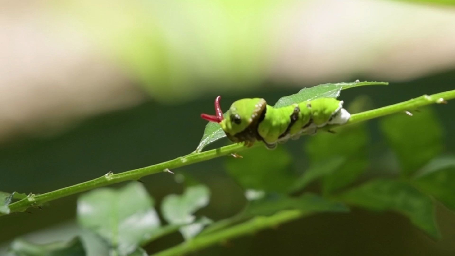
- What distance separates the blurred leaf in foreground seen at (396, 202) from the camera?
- roughly 22.2 cm
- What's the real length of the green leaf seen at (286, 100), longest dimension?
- roughly 4.9 cm
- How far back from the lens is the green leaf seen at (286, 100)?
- roughly 16.8 cm
